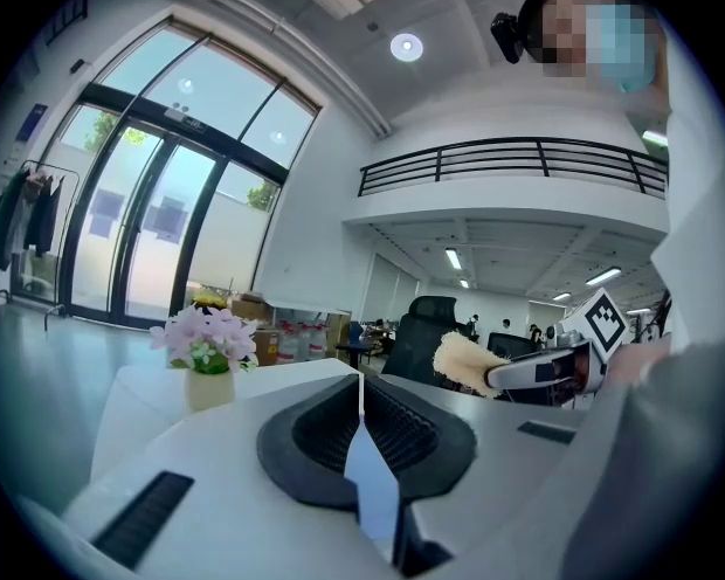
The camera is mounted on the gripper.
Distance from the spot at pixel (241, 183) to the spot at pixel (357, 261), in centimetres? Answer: 247.7 cm
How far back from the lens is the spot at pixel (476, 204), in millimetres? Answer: 1785 mm
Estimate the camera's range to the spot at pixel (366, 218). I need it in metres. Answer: 2.852 m
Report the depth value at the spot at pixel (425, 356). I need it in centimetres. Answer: 97.7 cm
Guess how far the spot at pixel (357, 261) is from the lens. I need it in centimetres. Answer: 361.1 cm
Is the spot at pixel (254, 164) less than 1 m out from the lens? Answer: No
